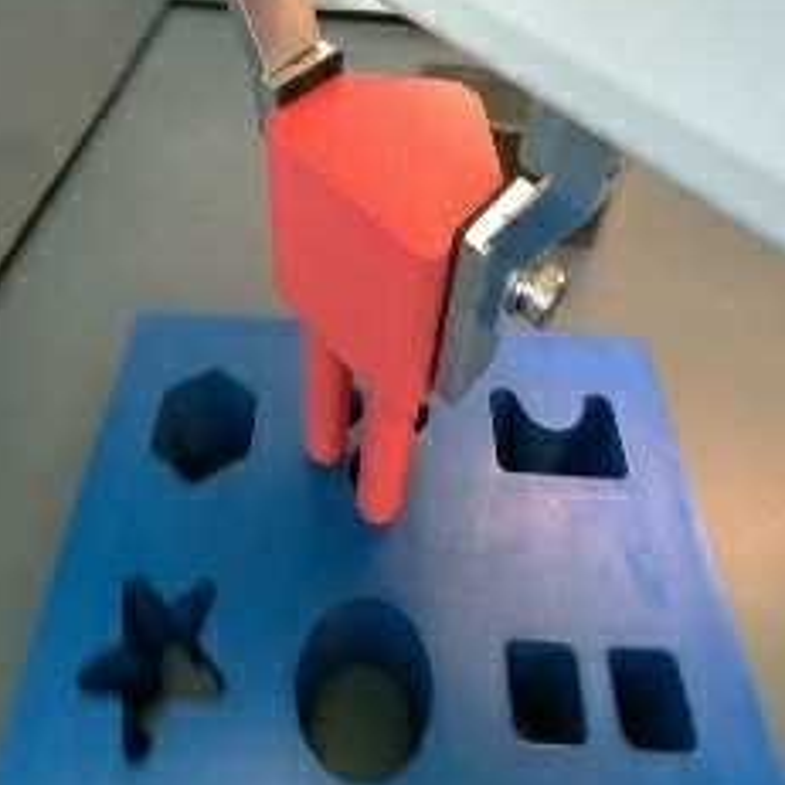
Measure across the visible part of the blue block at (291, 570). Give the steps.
Actual span: about 22.7 cm
Opposite edges: (59, 570), (715, 570)
Apparent span = 715 - 59 = 656 px
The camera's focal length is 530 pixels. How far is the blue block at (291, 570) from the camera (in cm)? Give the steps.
Depth = focal length * actual span / apparent span = 530 * 22.7 / 656 = 18.3 cm
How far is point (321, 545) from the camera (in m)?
0.187
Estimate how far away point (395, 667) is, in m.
0.202
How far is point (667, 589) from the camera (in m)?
0.181
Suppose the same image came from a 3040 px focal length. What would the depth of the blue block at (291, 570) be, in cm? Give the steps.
Depth = focal length * actual span / apparent span = 3040 * 22.7 / 656 = 105.2 cm
